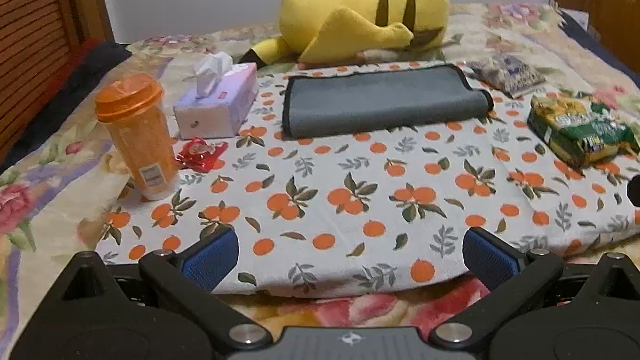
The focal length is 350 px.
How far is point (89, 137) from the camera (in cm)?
50.6
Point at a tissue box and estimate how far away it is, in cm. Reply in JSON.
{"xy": [217, 115], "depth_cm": 46.4}
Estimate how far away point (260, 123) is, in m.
0.512
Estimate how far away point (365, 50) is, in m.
0.711
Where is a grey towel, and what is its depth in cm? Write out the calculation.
Location: (369, 100)
Opposite edges: (284, 108), (488, 92)
Apparent size = sqrt((488 - 284)**2 + (108 - 92)**2) = 205 px
Real size ~ 31.0 cm
Distance = focal length * real size / apparent size = 350 * 31.0 / 205 = 52.9 cm
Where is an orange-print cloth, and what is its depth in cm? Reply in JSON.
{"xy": [374, 210], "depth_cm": 35.1}
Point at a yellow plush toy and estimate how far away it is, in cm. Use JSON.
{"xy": [340, 9], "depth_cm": 62.4}
